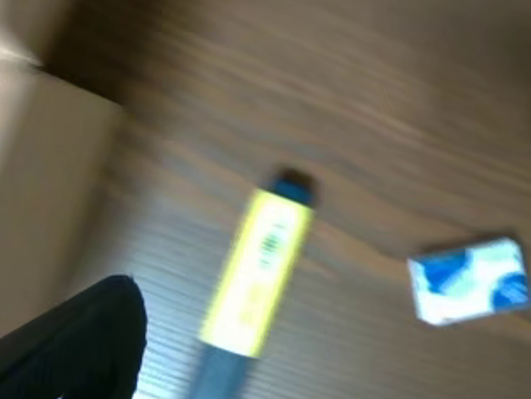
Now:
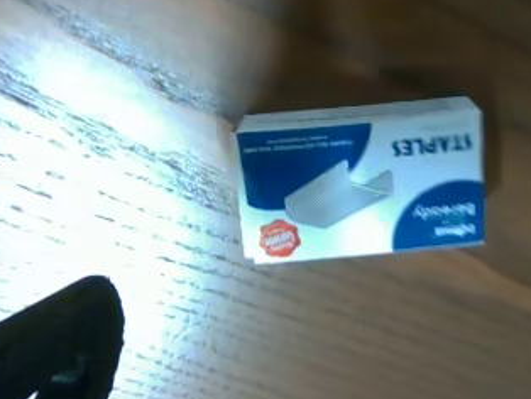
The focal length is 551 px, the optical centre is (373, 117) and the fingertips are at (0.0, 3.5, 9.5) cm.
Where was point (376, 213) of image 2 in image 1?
[480, 291]
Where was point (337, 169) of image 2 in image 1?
[459, 271]
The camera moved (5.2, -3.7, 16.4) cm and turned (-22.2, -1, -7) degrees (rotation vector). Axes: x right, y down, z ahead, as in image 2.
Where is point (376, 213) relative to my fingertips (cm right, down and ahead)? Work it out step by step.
Same point in image 1: (480, 291)
Lens distortion: small
Corrected for the turn = (480, 291) rotated by (22.2, 1, 7) degrees = (477, 84)
Shift in y = 84 - 213 = -129 px
Pixels from centre = 84 - 117 = -33 px
Depth = (focal length · move down - pixels from centre · move ahead) / shift = (551 · (-3.7) - (-33) · 16.4) / (-129) = (-2038.7 - (-541.2)) / (-129) = -1497.5 / (-129) = 11.6 cm
Right of the camera = (x - centre x) · depth / focal length = (376 - 373) · 11.6 / 551 = 0.1 cm
Down from the camera = (y - centre y) · depth / focal length = (213 - 117) · 11.6 / 551 = 2.0 cm
Offset = (right, down, depth) - fingertips = (0.1, 2.0, 11.6) - (0.0, 3.5, 9.5) = (0.1, -1.5, 2.1) cm
Between the fingers? no
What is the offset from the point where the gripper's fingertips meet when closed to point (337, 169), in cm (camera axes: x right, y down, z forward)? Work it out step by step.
Same point in image 1: (459, 271)
Lens distortion: small
Corrected for the turn = (459, 271) rotated by (22.2, 1, 7) degrees = (460, 64)
Shift in x = 460 - 337 = 123 px
Pixels from centre = 460 - 373 = 87 px
Depth = (focal length · move right - pixels from centre · move ahead) / shift = (551 · 5.2 - 87 · 16.4) / 123 = (2865.2 - 1426.8) / 123 = 1438.4 / 123 = 11.7 cm
Right of the camera = (x - centre x) · depth / focal length = (337 - 373) · 11.7 / 551 = -0.8 cm
Down from the camera = (y - centre y) · depth / focal length = (169 - 117) · 11.7 / 551 = 1.1 cm
Offset = (right, down, depth) - fingertips = (-0.8, 1.1, 11.7) - (0.0, 3.5, 9.5) = (-0.8, -2.4, 2.2) cm
Between the fingers? no
